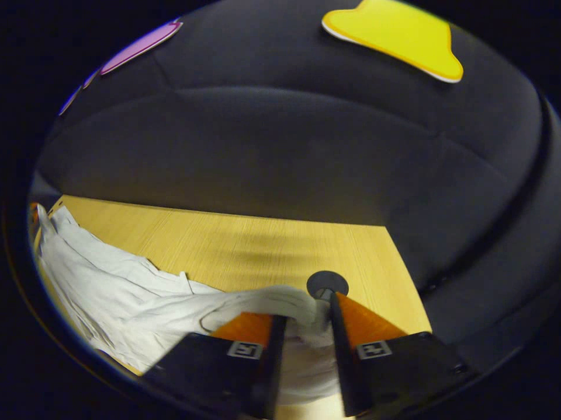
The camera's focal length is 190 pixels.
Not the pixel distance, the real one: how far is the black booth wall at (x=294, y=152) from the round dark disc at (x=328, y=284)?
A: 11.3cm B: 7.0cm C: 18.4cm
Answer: C
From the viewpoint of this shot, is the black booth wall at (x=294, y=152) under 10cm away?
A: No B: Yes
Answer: A
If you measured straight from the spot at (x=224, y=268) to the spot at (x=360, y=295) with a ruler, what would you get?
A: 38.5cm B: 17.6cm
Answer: B
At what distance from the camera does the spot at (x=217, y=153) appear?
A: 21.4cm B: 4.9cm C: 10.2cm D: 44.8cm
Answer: A
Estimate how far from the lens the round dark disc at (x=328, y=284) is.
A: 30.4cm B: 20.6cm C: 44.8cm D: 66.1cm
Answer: B
